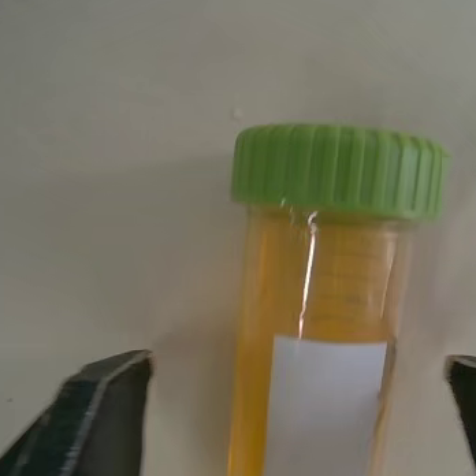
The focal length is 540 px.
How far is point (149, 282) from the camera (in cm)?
11.4
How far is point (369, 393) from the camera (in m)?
0.092
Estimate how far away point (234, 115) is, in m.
0.108
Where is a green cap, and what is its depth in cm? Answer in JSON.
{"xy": [368, 173], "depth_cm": 8.2}
